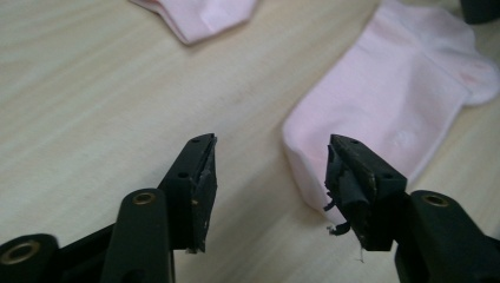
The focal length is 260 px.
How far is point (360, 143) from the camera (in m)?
0.092
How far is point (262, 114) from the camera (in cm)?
14.8
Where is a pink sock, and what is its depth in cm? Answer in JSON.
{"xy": [388, 99], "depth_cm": 16.0}
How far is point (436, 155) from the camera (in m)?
0.151
